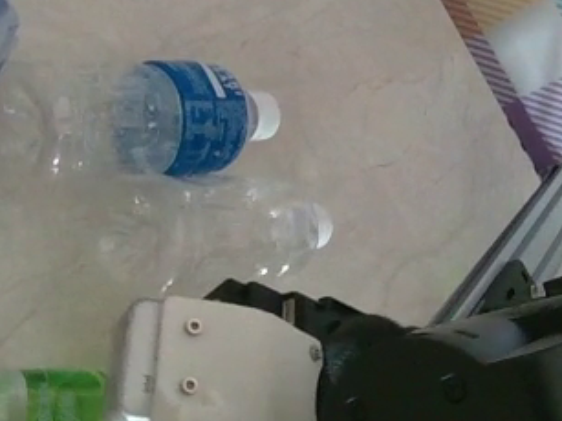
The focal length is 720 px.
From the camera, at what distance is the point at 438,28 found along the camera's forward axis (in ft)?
2.298

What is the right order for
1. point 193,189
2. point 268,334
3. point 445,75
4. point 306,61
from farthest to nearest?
point 445,75 → point 306,61 → point 193,189 → point 268,334

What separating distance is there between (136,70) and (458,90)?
1.259 feet

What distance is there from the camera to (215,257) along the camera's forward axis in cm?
43.0

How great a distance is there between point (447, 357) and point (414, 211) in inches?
16.29

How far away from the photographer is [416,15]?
68.0 centimetres

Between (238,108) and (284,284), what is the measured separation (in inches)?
4.93

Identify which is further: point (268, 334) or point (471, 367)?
point (268, 334)

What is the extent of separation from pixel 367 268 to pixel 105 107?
0.214 m

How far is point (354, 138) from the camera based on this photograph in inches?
21.78

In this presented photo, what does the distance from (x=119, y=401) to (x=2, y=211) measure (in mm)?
163

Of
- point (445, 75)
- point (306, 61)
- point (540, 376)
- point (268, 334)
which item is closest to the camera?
point (540, 376)

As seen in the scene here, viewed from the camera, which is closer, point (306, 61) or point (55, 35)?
point (55, 35)

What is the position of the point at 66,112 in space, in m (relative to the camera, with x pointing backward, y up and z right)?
(-0.395, 0.053, -0.115)

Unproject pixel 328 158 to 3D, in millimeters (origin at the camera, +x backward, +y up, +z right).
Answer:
(-525, 38, 36)

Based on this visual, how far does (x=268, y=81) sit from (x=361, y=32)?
0.463 feet

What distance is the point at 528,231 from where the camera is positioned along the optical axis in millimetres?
685

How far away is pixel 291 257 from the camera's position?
0.469 m

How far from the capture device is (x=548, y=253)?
0.700 m

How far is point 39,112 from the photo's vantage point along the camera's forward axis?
385mm

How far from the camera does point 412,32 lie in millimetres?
667

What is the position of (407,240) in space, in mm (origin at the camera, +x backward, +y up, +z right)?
(-556, -23, 99)
